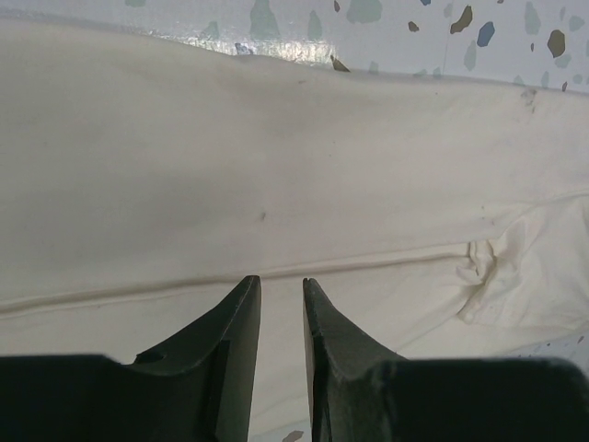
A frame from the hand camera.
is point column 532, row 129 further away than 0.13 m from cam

yes

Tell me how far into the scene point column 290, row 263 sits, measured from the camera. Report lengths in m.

It's about 0.222 m away.

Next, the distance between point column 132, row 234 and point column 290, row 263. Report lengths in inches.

They're about 3.6 in apart.

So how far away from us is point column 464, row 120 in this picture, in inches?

It's 9.4 in away.

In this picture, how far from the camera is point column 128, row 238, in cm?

Maybe 17.9 cm.

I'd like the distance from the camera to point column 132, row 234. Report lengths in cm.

I'd say 17.8 cm.

